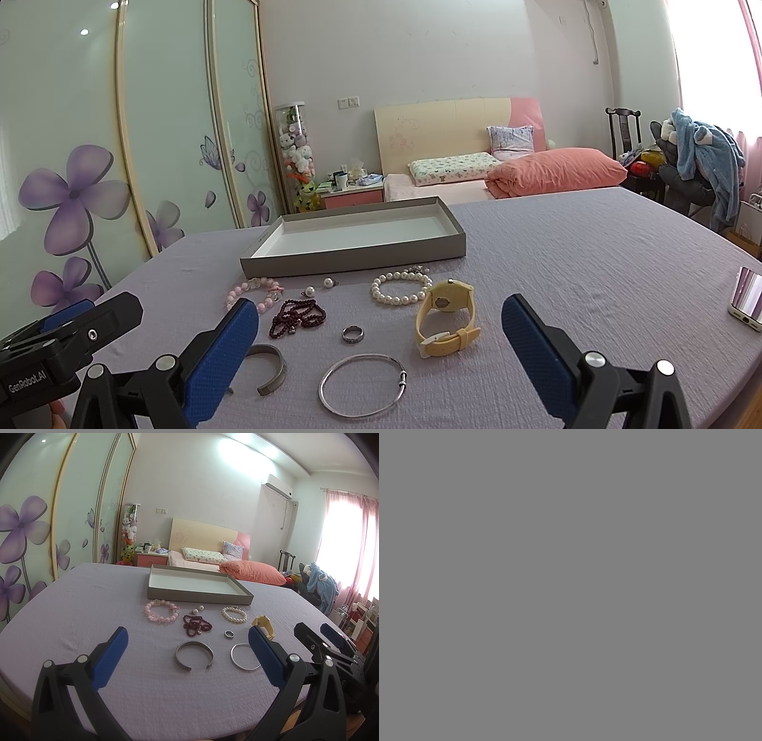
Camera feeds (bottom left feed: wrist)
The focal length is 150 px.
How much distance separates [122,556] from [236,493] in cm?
227.5

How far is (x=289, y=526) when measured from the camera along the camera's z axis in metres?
2.62

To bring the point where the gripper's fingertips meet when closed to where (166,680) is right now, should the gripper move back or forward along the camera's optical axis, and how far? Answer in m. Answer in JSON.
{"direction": "forward", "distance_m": 0.049}

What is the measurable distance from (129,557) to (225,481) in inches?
84.08

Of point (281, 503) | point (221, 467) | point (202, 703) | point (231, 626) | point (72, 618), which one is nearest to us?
point (202, 703)

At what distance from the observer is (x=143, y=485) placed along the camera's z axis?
184.6 cm

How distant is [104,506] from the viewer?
1314 millimetres

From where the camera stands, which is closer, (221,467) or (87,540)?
(87,540)

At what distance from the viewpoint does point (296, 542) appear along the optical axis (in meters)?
2.46

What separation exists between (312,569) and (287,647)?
2174mm

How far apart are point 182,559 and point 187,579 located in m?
1.52

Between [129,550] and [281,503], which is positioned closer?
[129,550]

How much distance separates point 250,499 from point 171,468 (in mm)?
1547

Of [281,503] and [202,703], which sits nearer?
[202,703]

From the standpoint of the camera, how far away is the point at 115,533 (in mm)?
1983

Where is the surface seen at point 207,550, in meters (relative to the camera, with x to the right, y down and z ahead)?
(0.317, -0.651, 2.439)

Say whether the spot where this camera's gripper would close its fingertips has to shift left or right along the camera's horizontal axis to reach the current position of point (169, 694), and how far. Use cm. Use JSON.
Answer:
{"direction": "left", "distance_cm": 2.6}

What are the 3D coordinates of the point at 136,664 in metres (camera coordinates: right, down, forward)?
(-0.081, 0.119, 0.192)

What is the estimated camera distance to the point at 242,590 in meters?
0.50

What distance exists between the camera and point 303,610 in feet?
1.64

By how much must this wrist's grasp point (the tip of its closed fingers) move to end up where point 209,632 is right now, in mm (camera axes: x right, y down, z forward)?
(43, 60, 172)

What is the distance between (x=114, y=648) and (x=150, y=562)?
2.10 metres

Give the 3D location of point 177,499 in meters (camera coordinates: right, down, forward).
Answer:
(-0.186, -1.431, 2.063)

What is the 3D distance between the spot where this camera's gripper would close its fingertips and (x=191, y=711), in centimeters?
12.6

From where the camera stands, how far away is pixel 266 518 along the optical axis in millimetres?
2462

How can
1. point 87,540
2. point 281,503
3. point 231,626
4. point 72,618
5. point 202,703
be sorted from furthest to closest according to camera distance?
point 281,503
point 87,540
point 231,626
point 72,618
point 202,703

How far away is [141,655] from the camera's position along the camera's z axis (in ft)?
0.69
